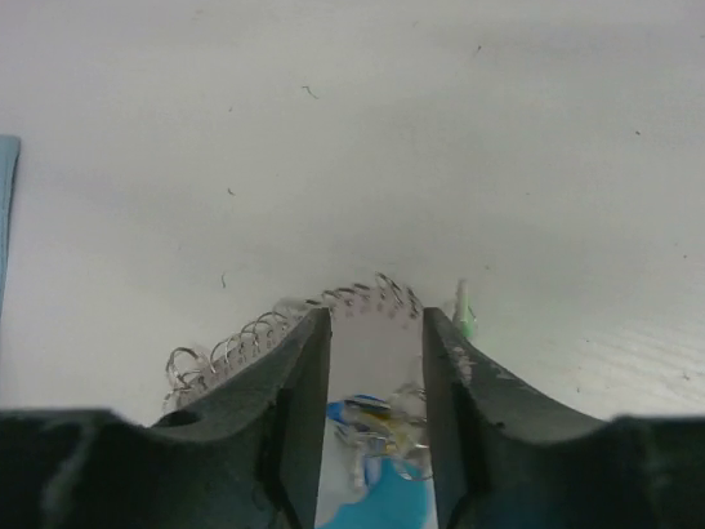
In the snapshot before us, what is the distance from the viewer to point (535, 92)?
0.915 ft

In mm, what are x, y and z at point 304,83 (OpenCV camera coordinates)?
(-32, -121, 334)

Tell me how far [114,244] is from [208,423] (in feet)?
0.971

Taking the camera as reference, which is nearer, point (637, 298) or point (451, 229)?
point (637, 298)

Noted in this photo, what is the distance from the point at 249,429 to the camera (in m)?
0.069

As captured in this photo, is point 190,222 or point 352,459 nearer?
point 352,459

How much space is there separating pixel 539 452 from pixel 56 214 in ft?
1.283

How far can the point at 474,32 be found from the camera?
12.06 inches

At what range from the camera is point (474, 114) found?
0.286 metres

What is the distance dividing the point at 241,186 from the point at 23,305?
164 mm

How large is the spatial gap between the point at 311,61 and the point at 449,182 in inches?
5.46

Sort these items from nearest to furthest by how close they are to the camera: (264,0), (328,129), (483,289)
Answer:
(483,289) → (328,129) → (264,0)

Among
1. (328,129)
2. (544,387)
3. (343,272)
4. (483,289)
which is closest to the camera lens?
(544,387)

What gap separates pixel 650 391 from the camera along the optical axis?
8.31 inches

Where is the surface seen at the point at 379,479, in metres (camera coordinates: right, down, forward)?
(0.013, 0.098, 0.230)

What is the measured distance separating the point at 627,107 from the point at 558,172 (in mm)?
53

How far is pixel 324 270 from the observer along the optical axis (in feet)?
0.919

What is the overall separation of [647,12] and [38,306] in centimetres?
41.5

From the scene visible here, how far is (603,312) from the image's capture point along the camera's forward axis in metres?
0.228

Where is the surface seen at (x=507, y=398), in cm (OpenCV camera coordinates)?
(2.5, 2.2, 8.2)

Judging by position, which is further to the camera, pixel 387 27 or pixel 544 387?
pixel 387 27

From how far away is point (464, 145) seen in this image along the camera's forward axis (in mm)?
281

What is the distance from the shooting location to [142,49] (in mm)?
399
